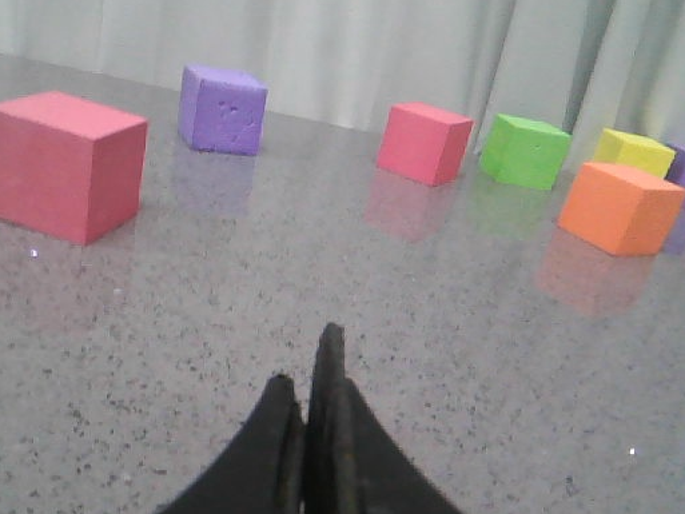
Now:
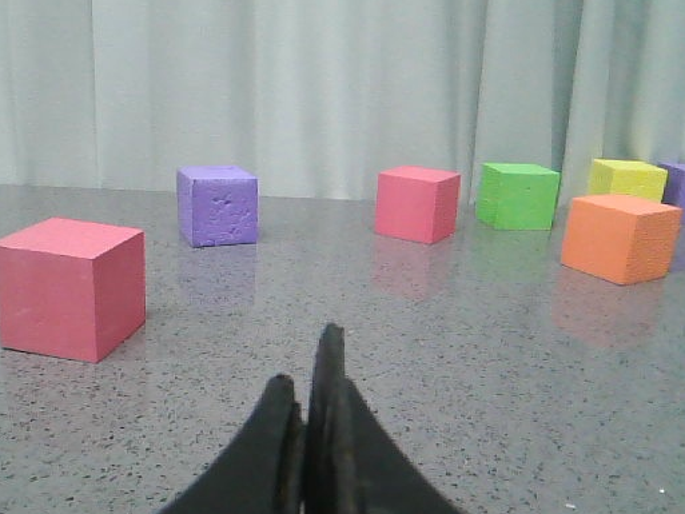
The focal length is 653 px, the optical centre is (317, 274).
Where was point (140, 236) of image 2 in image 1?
[144, 126]
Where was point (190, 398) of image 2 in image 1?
[177, 295]
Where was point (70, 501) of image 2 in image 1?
[47, 373]
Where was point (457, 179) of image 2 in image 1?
[469, 125]
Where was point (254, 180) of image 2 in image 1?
[264, 91]
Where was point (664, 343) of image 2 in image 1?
[648, 316]
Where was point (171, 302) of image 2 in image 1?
[164, 199]
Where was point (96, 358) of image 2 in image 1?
[84, 241]
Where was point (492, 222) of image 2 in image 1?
[494, 175]
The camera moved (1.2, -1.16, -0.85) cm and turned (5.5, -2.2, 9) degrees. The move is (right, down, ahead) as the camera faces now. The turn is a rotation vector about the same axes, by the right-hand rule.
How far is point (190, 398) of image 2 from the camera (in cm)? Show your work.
Match in image 1: (177, 295)
Lens distortion: small
Corrected for the turn = (177, 295) rotated by (-5.5, 2.2, -9) degrees = (212, 377)
Parallax in x = 212 - 190 = 22 px
Pixels from centre = 212 - 317 = -105 px
Depth = (focal length · move right - pixels from centre · move ahead) / parallax = (653 · 1.2 - (-105) · (-0.85)) / 22 = (783.6 - 89.25) / 22 = 694.35 / 22 = 31.6 cm
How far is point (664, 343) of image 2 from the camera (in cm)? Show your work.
Match in image 1: (648, 316)
Lens distortion: small
Corrected for the turn = (648, 316) rotated by (-5.5, 2.2, -9) degrees = (690, 325)
Parallax in x = 690 - 664 = 26 px
Pixels from centre = 690 - 317 = 373 px
Depth = (focal length · move right - pixels from centre · move ahead) / parallax = (653 · 1.2 - 373 · (-0.85)) / 26 = (783.6 - (-317.05)) / 26 = 1100.65 / 26 = 42.3 cm
